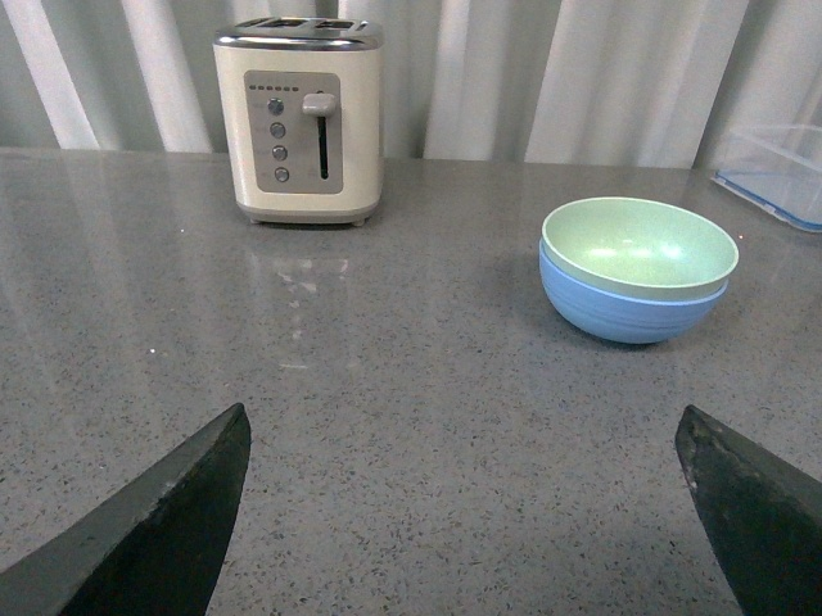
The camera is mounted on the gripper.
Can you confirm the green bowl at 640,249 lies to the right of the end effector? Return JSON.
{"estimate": true}

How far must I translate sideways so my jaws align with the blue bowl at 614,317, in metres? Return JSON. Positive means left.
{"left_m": -0.126}

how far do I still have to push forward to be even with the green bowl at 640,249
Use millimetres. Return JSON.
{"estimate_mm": 315}

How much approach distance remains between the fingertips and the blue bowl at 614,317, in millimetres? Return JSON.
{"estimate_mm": 214}

